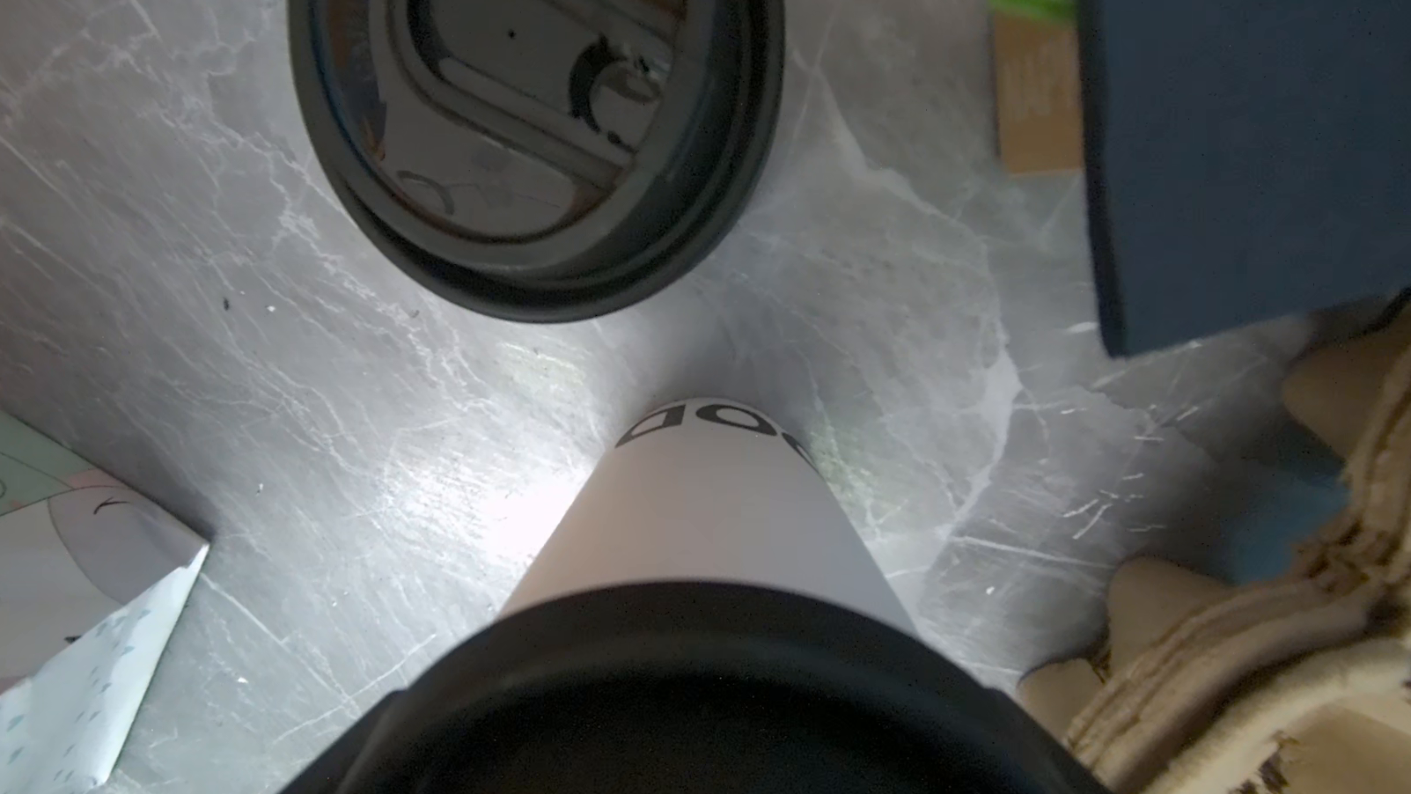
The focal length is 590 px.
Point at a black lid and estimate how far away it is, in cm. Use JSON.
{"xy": [540, 21], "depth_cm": 9.0}
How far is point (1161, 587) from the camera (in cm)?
15.2
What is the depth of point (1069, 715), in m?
0.16
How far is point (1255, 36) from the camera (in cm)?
7.3
